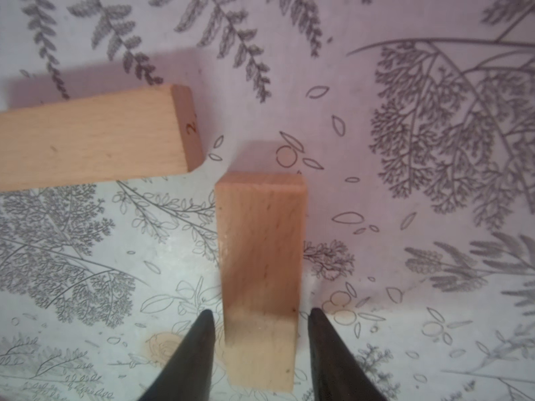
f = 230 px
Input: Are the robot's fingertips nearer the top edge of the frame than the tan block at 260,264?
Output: nope
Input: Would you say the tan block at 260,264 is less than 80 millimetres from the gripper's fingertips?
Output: yep
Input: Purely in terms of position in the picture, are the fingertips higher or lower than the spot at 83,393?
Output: higher
